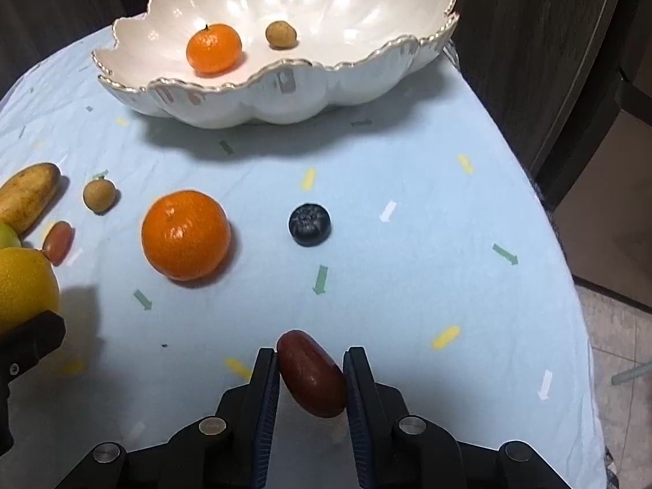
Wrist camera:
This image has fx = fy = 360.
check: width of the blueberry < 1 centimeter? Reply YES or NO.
NO
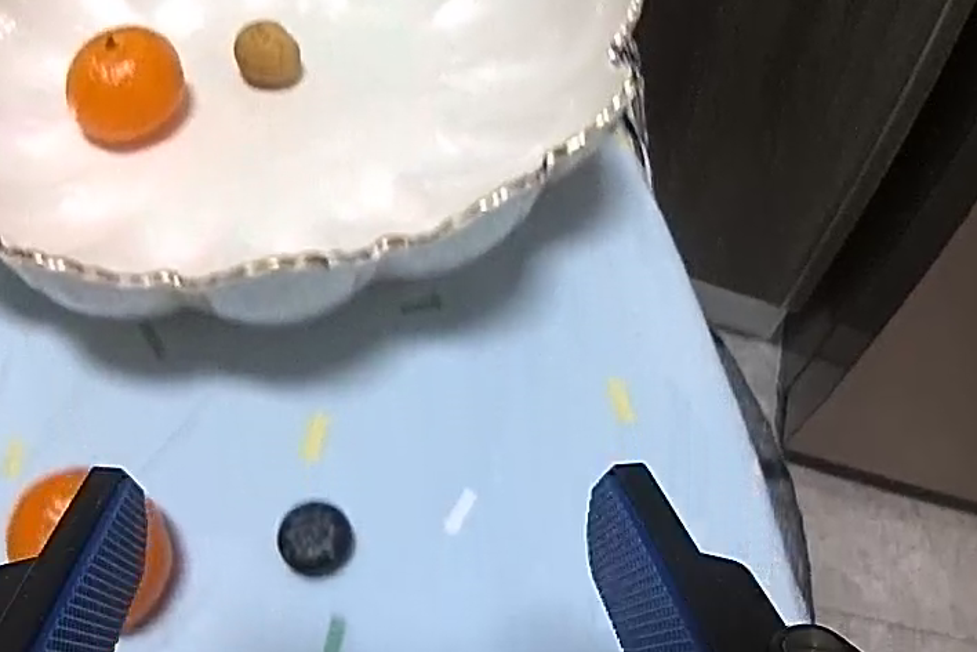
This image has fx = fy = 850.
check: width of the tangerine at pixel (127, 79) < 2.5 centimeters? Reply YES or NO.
NO
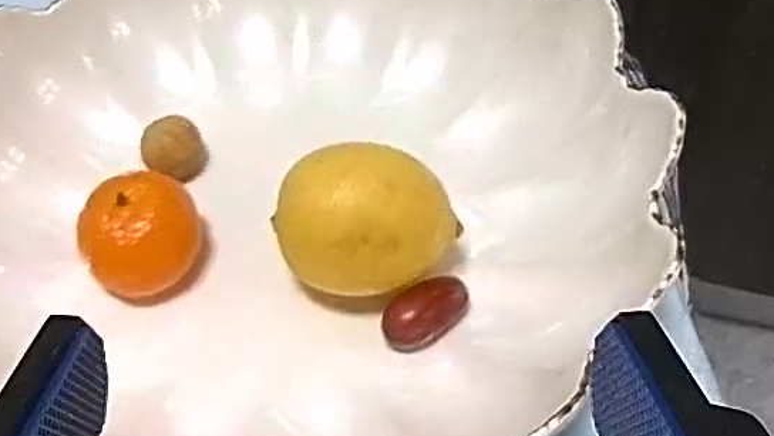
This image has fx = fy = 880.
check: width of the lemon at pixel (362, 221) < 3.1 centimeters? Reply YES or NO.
NO
